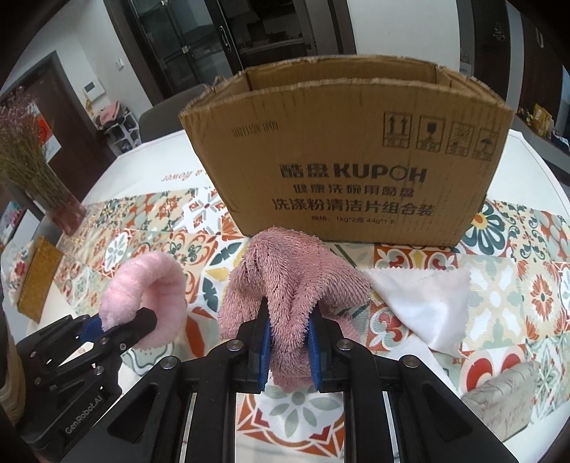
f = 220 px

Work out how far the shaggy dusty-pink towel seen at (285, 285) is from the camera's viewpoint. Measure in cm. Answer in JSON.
{"answer_cm": 10.2}
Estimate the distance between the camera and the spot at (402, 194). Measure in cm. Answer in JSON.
{"answer_cm": 14.1}
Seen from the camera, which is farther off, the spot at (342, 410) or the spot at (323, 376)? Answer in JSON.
{"answer": "spot at (342, 410)"}
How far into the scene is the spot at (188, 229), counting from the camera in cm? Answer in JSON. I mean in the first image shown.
{"answer_cm": 28.2}
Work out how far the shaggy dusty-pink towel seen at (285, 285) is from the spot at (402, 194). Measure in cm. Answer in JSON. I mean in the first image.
{"answer_cm": 10.8}
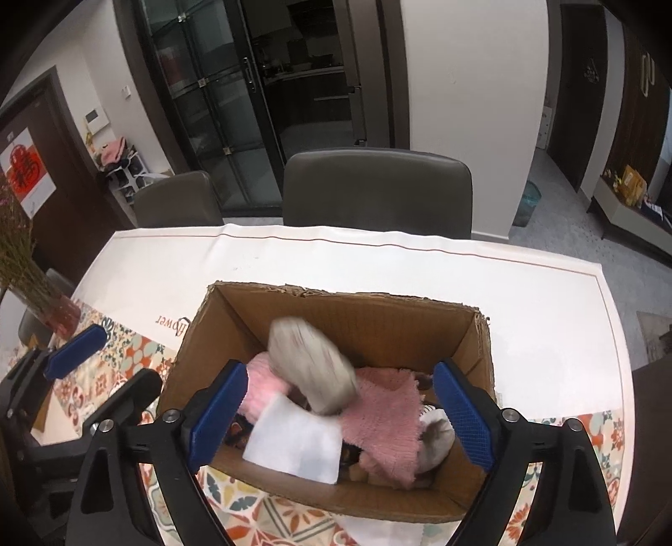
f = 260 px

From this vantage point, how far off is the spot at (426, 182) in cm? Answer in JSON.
{"answer_cm": 40.8}
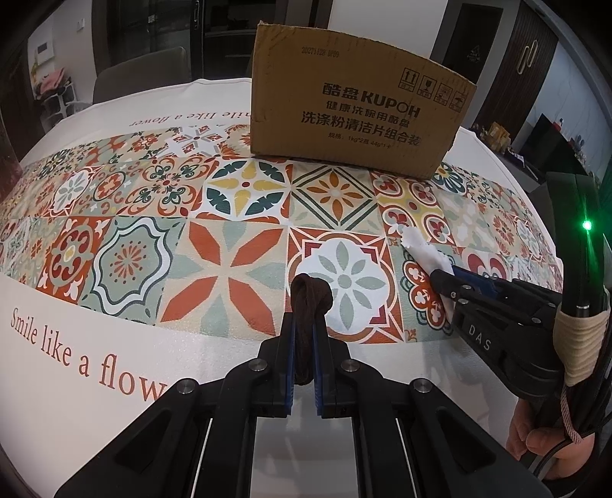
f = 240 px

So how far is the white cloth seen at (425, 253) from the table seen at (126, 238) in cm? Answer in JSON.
{"answer_cm": 27.1}
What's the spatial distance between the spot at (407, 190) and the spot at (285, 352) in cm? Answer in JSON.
{"answer_cm": 24.5}
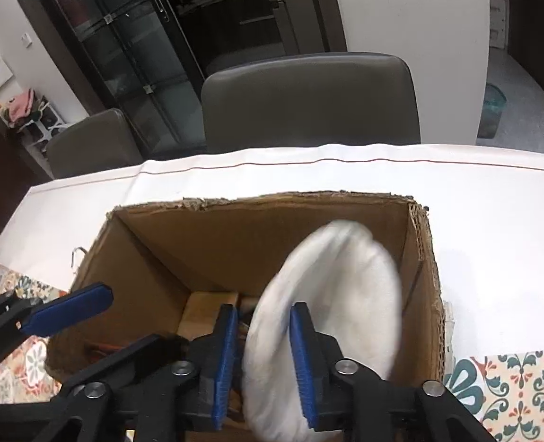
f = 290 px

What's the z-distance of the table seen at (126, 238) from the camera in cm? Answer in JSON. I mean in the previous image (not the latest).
{"answer_cm": 17.1}
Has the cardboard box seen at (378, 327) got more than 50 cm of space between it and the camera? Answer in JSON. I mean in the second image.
{"answer": false}
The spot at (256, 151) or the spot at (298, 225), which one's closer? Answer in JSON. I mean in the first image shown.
{"answer": "spot at (256, 151)"}
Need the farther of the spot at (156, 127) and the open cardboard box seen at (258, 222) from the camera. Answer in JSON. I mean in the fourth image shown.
{"answer": "spot at (156, 127)"}
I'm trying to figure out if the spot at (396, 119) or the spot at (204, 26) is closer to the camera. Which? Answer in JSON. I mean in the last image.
{"answer": "spot at (396, 119)"}
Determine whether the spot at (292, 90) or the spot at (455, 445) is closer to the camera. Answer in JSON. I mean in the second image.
{"answer": "spot at (455, 445)"}
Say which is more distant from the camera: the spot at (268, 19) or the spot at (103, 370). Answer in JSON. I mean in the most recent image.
{"answer": "spot at (268, 19)"}
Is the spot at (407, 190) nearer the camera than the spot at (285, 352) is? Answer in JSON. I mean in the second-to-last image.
{"answer": false}
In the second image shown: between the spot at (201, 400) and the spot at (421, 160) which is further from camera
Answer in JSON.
{"answer": "spot at (421, 160)"}
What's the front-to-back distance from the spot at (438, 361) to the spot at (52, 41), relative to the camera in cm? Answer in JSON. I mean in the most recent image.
{"answer_cm": 100.5}
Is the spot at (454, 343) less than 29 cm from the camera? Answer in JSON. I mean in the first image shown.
{"answer": true}
